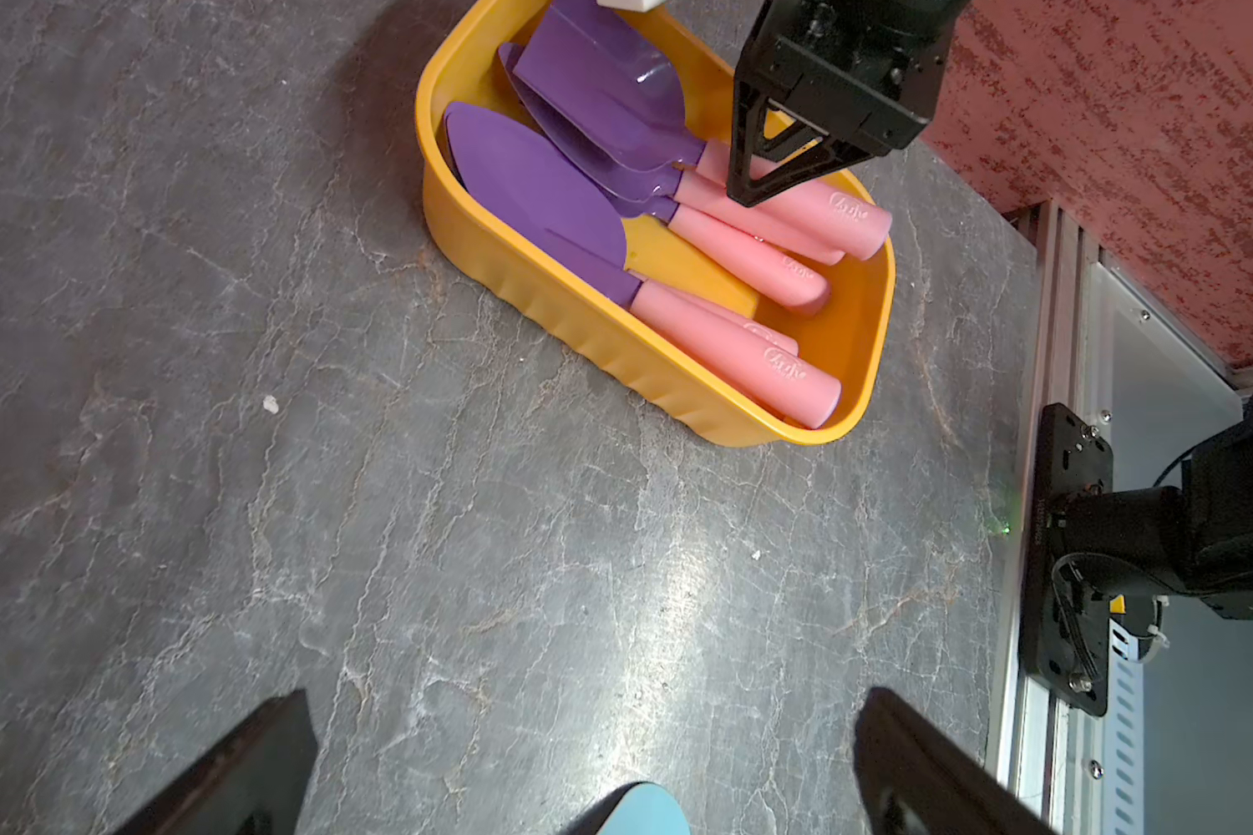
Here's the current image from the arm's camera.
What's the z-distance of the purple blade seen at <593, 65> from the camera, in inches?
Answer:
11.4
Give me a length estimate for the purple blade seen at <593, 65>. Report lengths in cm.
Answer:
10.2
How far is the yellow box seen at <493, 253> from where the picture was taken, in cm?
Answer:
23.8
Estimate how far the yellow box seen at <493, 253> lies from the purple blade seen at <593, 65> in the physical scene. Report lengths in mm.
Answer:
123
